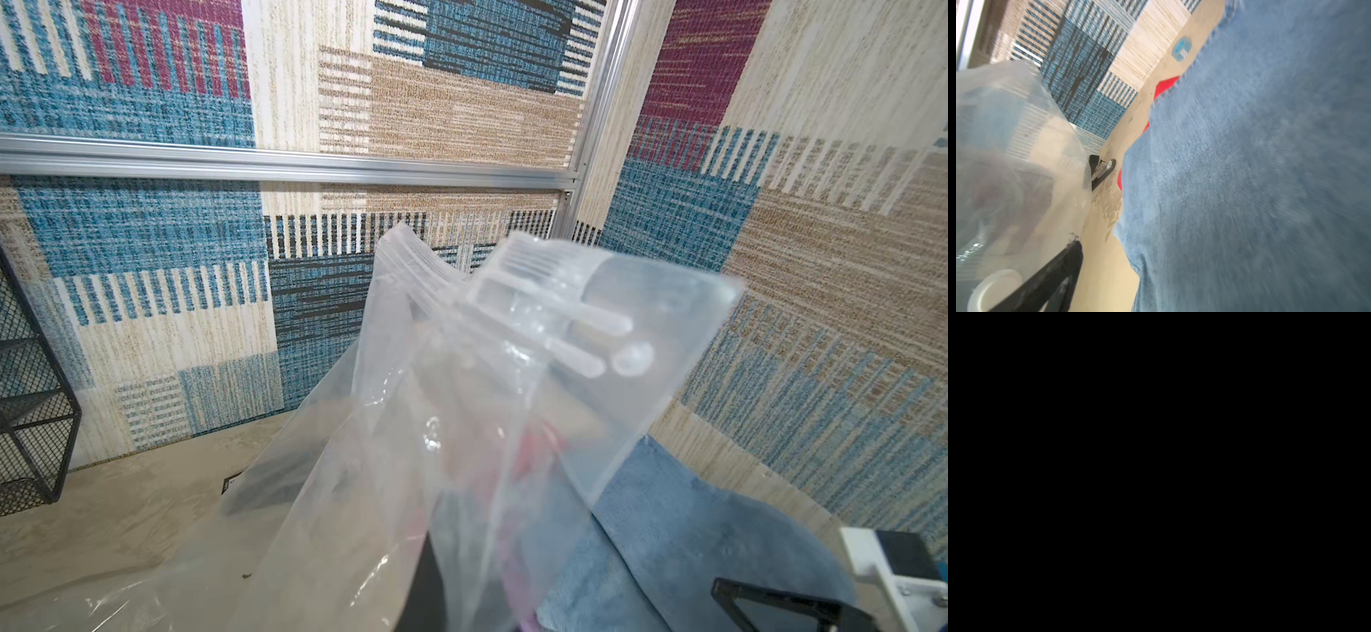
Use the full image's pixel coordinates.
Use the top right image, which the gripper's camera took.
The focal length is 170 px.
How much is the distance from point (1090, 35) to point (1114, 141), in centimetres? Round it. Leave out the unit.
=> 28
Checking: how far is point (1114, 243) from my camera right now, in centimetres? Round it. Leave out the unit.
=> 39
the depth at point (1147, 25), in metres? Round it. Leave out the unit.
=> 0.48
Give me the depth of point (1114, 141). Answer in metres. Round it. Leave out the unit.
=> 0.59
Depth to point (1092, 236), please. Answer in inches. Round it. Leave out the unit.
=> 19
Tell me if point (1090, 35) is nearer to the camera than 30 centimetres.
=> no
